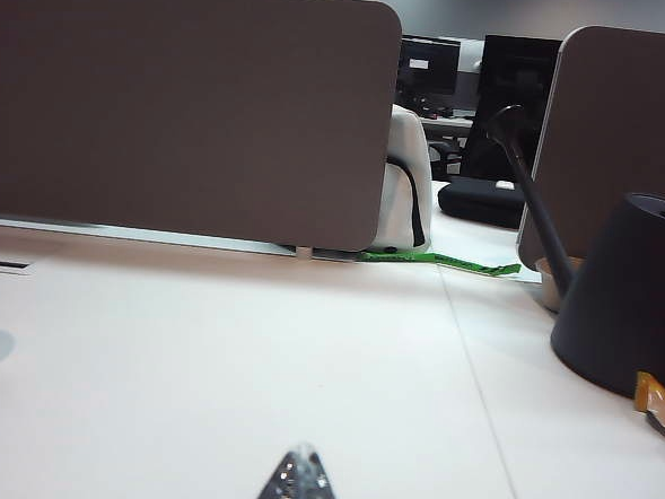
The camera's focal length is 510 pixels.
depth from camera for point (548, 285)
65.2 cm
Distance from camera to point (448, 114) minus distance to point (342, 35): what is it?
348.7 cm
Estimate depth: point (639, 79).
62.9 cm
